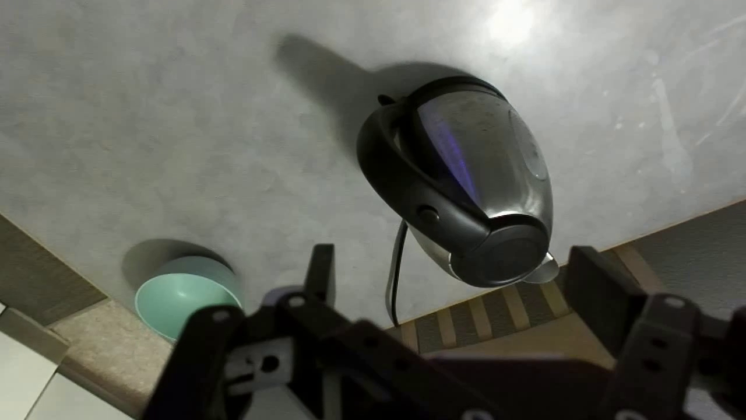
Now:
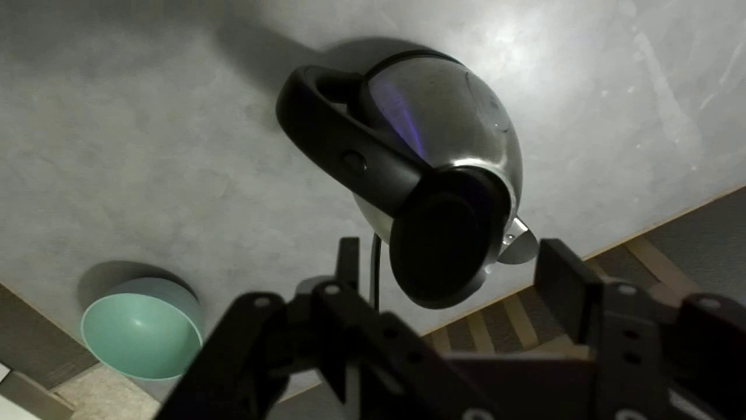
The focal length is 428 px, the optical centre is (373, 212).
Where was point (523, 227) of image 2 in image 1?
[550, 257]
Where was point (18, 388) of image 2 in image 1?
[14, 324]
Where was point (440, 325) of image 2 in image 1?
[445, 306]
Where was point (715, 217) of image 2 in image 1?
[693, 234]
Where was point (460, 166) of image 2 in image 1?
[510, 215]
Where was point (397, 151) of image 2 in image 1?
[465, 207]
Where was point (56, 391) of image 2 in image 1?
[51, 327]
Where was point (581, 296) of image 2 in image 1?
on the gripper
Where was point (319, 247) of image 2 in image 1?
[350, 237]
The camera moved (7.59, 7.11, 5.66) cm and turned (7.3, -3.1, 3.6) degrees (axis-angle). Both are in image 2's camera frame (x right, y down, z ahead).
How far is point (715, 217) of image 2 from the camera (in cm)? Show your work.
In image 1: (693, 234)
Lens distortion: small
With the camera's turn undone = (693, 234) rotated by (-7.3, 3.1, -3.6) degrees = (737, 269)
Parallax in y = 269 - 217 = 52 px
Pixels from centre = 269 - 212 = 57 px
Depth = (focal length * move down - pixels from centre * move ahead) / parallax = (428 * 7.11 - 57 * 5.66) / 52 = (3043.08 - 322.62) / 52 = 2720.46 / 52 = 52.3 cm
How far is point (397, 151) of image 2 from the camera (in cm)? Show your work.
In image 1: (465, 207)
Lens distortion: small
With the camera's turn undone = (465, 207) rotated by (-7.3, 3.1, -3.6) degrees = (491, 255)
Parallax in y = 255 - 151 = 104 px
Pixels from centre = 255 - 212 = 43 px
Depth = (focal length * move down - pixels from centre * move ahead) / parallax = (428 * 7.11 - 43 * 5.66) / 104 = (3043.08 - 243.38) / 104 = 2799.7 / 104 = 26.9 cm
